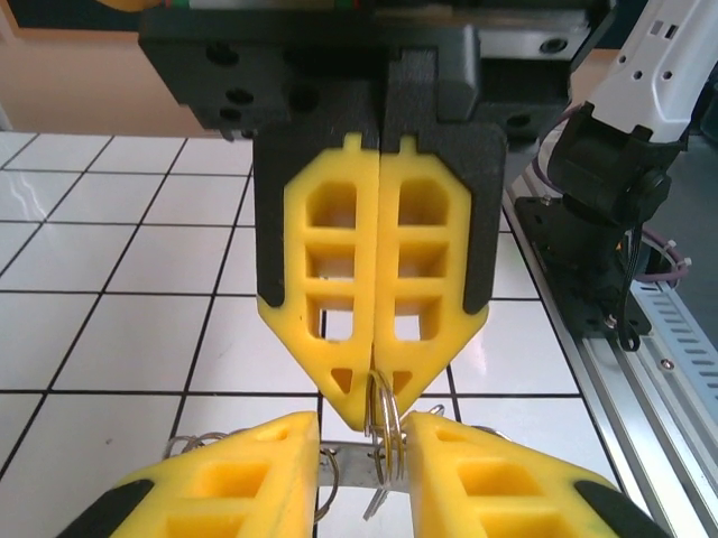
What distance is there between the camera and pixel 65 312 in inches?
14.81

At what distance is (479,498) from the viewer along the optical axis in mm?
61

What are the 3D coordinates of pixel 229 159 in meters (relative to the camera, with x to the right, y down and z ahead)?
(-0.164, -0.144, 0.568)

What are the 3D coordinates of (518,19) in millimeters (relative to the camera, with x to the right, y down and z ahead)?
(36, -56, 97)

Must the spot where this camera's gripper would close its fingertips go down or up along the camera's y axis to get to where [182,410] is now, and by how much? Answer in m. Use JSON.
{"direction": "down", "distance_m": 0.065}

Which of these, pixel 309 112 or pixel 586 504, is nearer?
pixel 586 504

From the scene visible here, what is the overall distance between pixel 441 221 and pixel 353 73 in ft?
0.12

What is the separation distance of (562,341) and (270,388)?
0.803 feet

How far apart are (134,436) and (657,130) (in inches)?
16.75

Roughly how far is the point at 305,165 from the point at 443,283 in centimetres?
3.8

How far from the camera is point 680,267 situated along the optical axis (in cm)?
43.3

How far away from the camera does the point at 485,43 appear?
0.10 m

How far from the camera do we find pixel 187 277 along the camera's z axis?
0.41 meters

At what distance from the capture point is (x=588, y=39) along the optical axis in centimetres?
10.1

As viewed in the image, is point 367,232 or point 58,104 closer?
point 367,232

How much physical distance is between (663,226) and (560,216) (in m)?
0.18

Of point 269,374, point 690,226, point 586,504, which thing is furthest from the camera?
point 690,226

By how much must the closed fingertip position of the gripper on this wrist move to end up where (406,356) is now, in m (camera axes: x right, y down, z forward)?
(0.010, -0.015, 0.004)

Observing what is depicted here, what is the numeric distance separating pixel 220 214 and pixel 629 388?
41.7 cm

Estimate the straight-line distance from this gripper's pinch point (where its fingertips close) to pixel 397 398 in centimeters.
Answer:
1.1

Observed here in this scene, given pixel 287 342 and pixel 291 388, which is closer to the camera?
pixel 287 342

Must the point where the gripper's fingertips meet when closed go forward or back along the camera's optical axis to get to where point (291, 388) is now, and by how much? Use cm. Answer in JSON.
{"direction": "forward", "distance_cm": 23.9}

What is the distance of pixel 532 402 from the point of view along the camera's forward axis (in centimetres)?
33.1

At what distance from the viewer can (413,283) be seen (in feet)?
0.31

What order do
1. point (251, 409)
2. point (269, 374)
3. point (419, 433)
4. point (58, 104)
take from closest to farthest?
point (419, 433), point (251, 409), point (269, 374), point (58, 104)

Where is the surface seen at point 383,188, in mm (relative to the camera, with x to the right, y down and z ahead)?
(5, -17, 93)

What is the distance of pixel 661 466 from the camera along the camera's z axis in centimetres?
29.9
